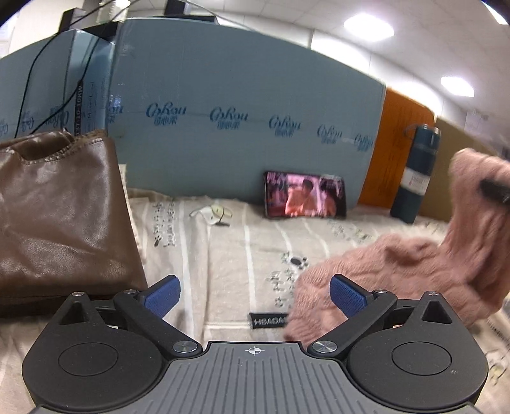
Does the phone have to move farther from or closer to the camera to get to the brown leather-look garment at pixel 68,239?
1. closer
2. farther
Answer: 1. closer
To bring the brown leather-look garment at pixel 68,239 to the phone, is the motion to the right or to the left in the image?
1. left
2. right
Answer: 2. right
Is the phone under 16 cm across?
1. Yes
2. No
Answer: 1. Yes
